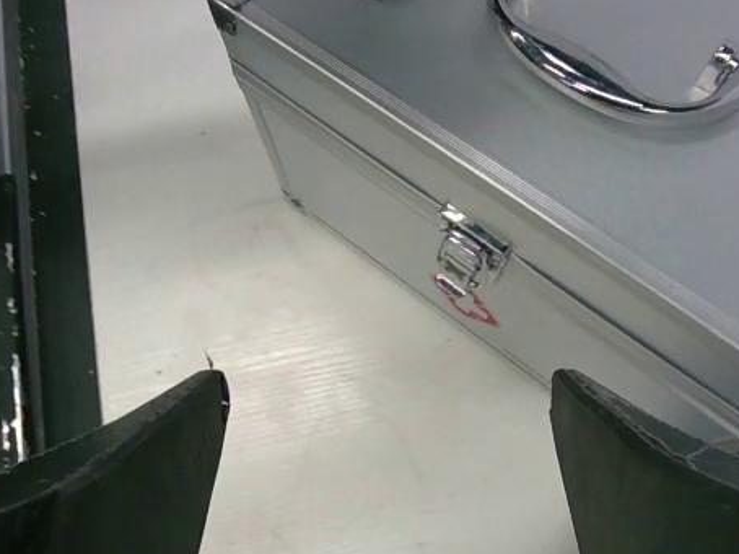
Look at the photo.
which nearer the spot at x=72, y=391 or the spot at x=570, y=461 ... spot at x=570, y=461
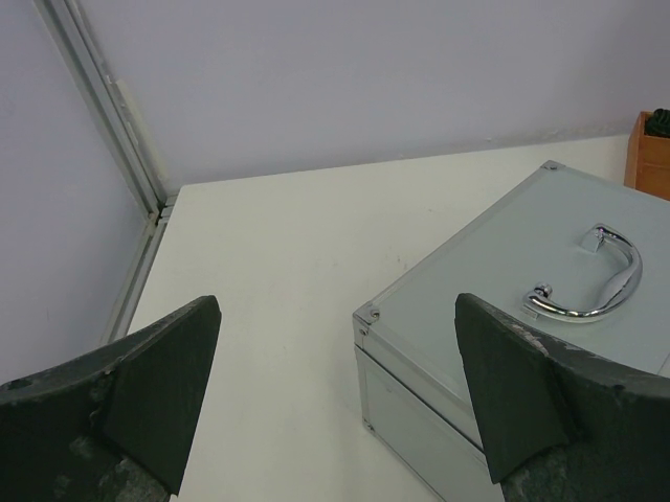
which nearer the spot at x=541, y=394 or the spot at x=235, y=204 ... spot at x=541, y=394
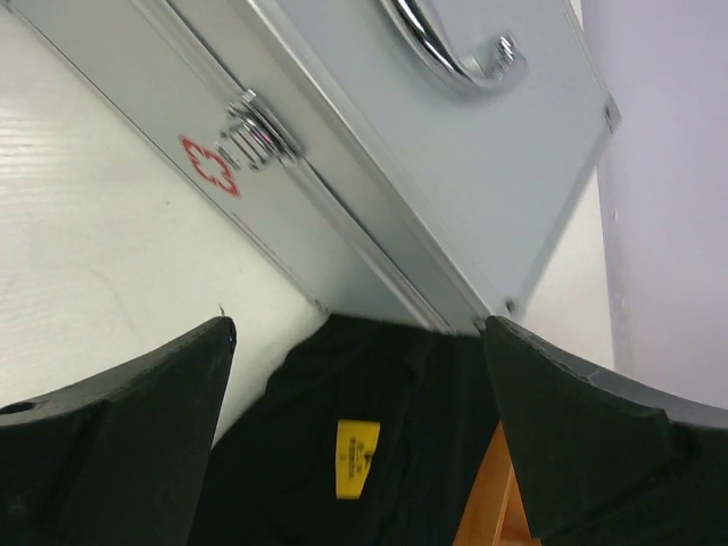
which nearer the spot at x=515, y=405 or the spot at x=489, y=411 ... spot at x=515, y=405
